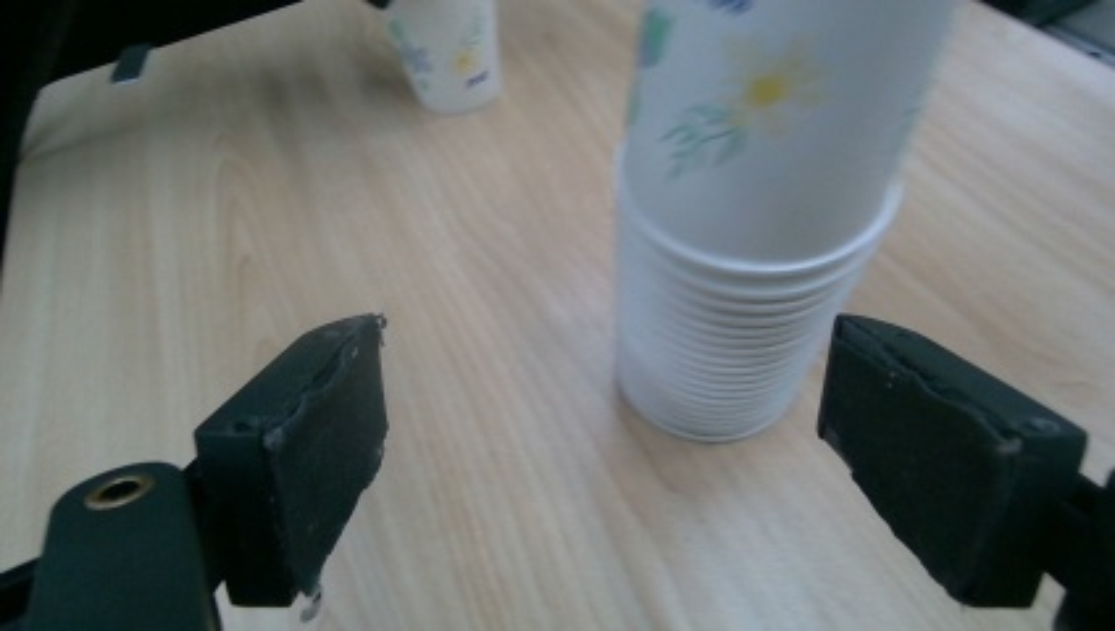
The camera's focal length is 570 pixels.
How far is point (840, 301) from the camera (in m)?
0.16
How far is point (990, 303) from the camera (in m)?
0.24
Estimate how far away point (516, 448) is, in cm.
22.4
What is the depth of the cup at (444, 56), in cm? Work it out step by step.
Real size ≈ 5.5 cm
Edges: (401, 56), (498, 56)
Size in pixels = 498 − 401 = 97 px
Depth = focal length × real size ÷ size in pixels = 570 × 5.5 ÷ 97 = 32.3 cm
